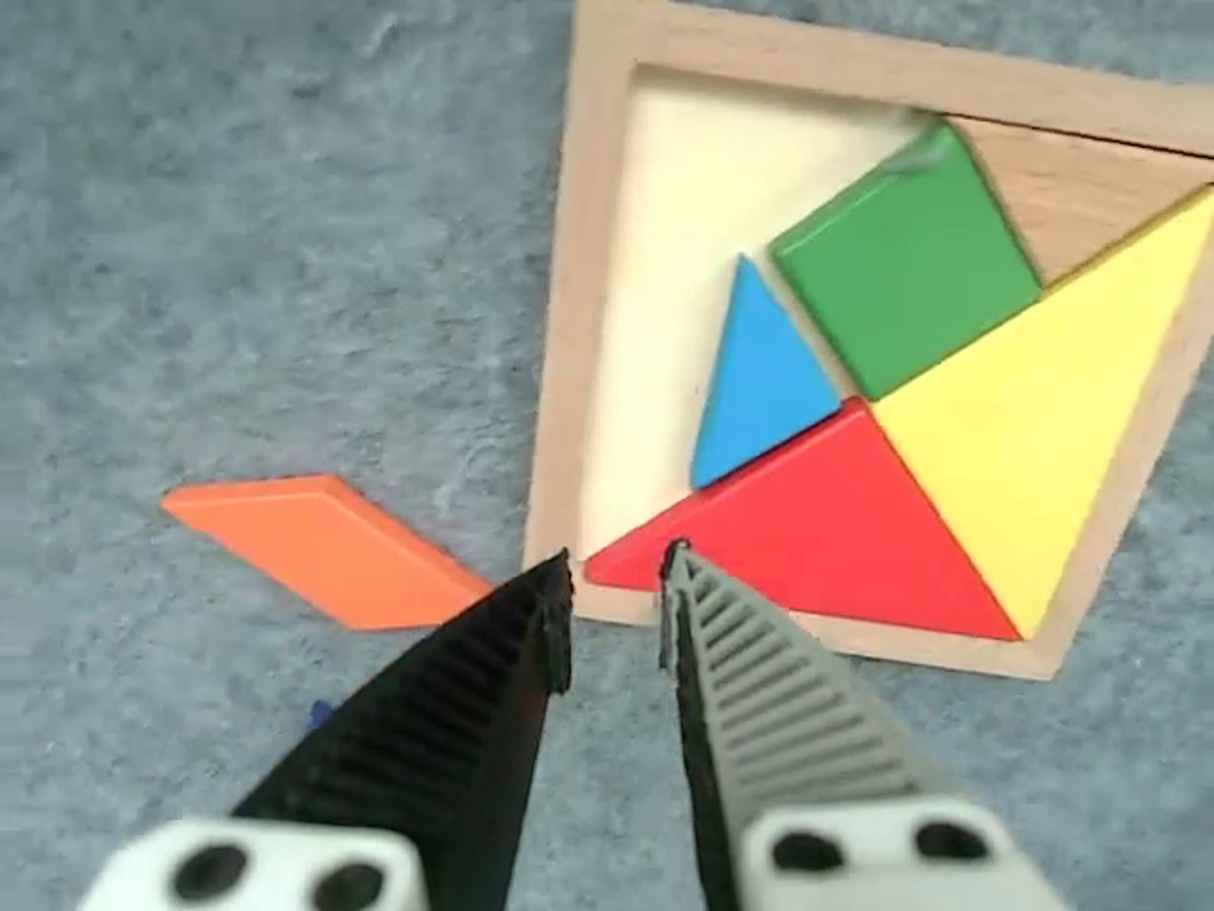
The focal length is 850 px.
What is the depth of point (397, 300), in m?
0.168
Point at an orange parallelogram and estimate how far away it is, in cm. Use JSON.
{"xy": [325, 547], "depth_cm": 18.1}
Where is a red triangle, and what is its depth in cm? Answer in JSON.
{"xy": [835, 541], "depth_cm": 17.7}
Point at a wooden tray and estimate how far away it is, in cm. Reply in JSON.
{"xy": [604, 228], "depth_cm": 15.7}
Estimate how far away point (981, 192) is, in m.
0.147
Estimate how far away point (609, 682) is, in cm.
20.8
